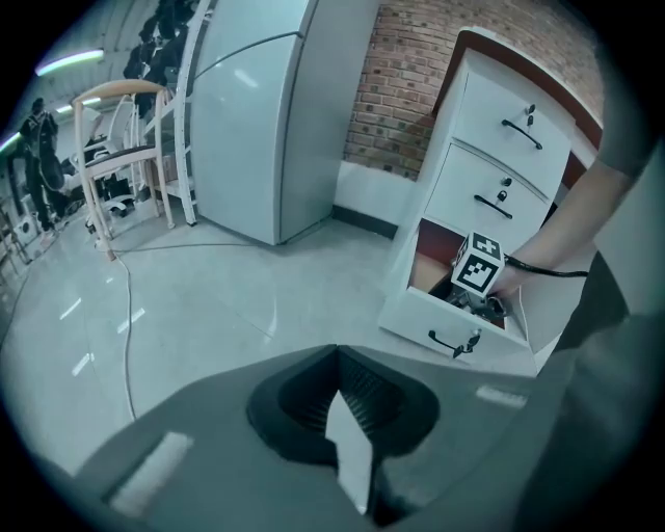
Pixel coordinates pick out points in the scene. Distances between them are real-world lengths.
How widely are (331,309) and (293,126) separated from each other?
1.760ft

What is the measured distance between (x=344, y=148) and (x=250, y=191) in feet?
2.075

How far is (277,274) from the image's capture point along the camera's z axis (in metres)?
0.484

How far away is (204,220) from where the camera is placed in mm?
665

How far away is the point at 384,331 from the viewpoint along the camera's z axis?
39.4 centimetres

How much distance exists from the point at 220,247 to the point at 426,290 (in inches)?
28.68

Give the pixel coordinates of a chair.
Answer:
(120, 157)

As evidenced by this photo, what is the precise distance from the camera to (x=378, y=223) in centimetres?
87.7

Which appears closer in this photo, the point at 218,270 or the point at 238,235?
the point at 218,270

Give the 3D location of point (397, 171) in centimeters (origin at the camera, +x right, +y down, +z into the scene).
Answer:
(34.0, -51.6, 73.7)

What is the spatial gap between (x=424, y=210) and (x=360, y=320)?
1.080 ft

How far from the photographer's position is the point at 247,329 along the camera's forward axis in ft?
1.056

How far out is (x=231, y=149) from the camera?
14.69 inches

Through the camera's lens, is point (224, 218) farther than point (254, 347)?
Yes

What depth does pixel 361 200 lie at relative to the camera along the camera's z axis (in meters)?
0.858

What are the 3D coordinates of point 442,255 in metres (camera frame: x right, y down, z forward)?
(0.350, -0.040, 0.452)

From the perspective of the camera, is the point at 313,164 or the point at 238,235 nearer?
the point at 313,164

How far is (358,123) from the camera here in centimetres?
67.0

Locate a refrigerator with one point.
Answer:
(261, 115)
